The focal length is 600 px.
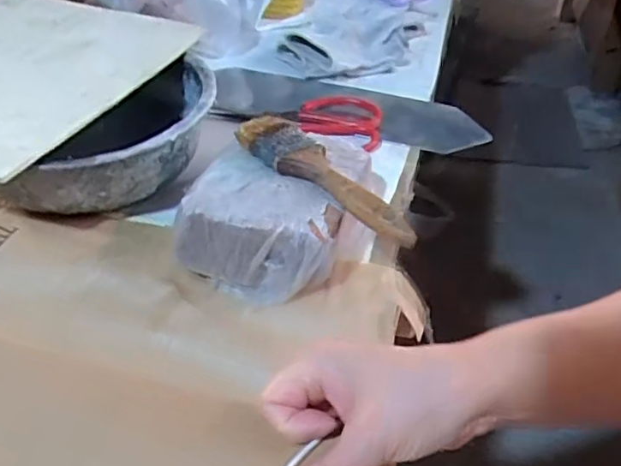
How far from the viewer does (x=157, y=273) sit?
0.45 meters

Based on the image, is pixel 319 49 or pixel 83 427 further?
pixel 319 49

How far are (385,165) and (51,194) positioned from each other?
0.30 m

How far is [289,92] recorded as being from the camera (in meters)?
0.75

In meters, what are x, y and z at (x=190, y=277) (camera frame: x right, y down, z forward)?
(-0.088, 0.033, 0.449)

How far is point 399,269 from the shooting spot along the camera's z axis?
469mm

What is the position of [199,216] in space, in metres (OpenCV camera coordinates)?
(-0.077, -0.011, 0.419)

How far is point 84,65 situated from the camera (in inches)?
21.54

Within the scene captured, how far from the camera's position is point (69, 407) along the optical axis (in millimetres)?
324

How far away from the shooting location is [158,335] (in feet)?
1.35

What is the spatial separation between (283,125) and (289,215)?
0.10 meters

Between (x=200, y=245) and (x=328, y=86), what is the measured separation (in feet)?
1.18

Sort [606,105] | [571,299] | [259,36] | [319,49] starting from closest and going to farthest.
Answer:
[319,49] < [259,36] < [571,299] < [606,105]

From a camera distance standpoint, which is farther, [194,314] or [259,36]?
[259,36]

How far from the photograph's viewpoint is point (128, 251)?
469mm

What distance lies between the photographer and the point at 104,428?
319mm

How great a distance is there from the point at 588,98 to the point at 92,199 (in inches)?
80.40

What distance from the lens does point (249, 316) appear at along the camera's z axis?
1.395 feet

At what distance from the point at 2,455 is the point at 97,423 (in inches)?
1.75

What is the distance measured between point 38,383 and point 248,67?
1.686 ft

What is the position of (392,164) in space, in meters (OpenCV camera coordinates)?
(0.082, -0.068, 0.590)

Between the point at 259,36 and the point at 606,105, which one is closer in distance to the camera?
the point at 259,36

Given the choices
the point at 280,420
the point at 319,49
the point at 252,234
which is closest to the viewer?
the point at 280,420
